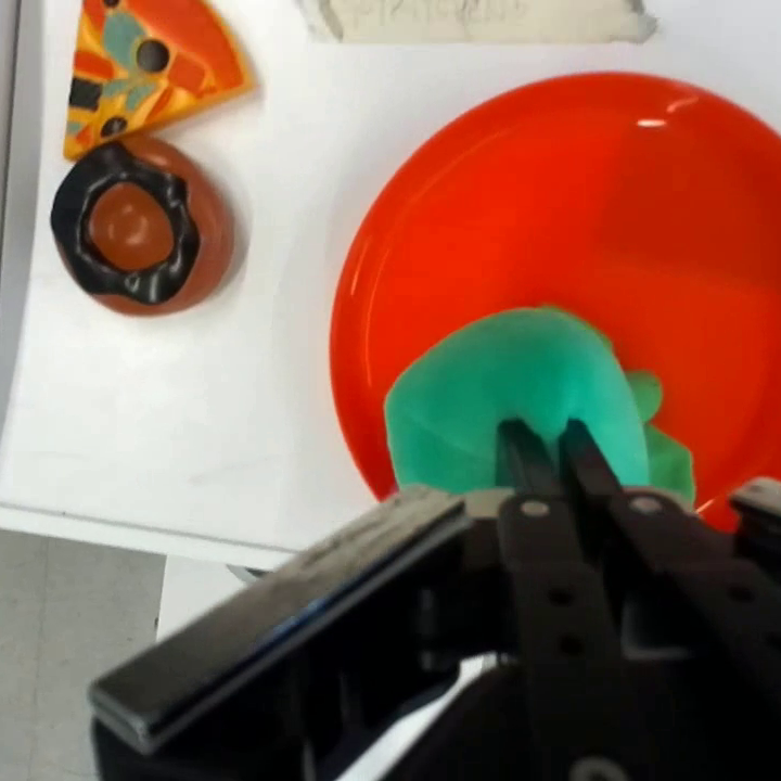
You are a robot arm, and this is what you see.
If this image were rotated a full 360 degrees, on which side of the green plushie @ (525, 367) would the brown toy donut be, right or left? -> left
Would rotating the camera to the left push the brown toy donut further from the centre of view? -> no
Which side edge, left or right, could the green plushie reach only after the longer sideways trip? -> left
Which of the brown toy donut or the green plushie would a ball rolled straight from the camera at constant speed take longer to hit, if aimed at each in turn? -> the brown toy donut
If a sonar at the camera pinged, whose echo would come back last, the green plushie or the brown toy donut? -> the brown toy donut
